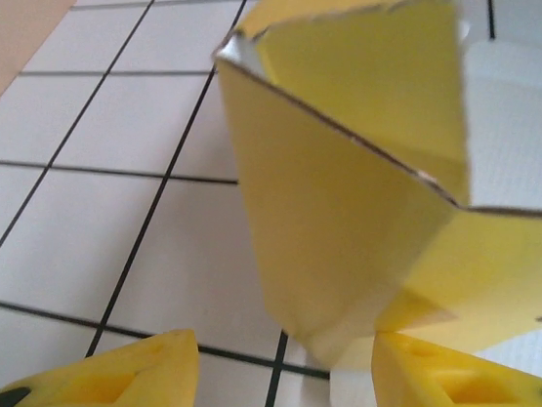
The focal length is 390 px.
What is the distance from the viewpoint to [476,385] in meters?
0.07

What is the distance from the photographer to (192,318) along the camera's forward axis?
0.657 feet

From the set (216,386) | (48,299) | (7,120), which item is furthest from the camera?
(7,120)

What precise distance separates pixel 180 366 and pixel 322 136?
0.183 ft

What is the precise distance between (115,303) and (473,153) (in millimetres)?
219

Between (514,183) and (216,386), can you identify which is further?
(514,183)

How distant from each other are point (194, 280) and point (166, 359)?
138mm

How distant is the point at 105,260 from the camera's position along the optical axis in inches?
9.12

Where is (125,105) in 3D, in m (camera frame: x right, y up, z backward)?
(-0.114, 0.077, -0.306)

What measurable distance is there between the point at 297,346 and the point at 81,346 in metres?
0.12

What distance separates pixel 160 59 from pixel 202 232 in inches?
7.10

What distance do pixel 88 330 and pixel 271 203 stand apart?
0.18 meters

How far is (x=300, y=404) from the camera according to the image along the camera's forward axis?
0.17 m

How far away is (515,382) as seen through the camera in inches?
2.59

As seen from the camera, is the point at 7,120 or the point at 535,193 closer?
the point at 535,193

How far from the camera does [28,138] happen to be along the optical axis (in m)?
0.31

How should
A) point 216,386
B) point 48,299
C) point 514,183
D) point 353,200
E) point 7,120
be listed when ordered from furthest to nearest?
point 7,120 > point 48,299 > point 514,183 > point 216,386 > point 353,200

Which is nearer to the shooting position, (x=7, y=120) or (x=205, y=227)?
(x=205, y=227)

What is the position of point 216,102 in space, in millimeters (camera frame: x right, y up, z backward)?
(-40, 74, -285)

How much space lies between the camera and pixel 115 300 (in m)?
0.22

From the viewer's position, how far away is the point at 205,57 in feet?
1.04

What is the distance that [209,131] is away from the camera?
271 millimetres

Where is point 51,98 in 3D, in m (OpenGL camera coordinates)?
(-0.187, 0.090, -0.332)
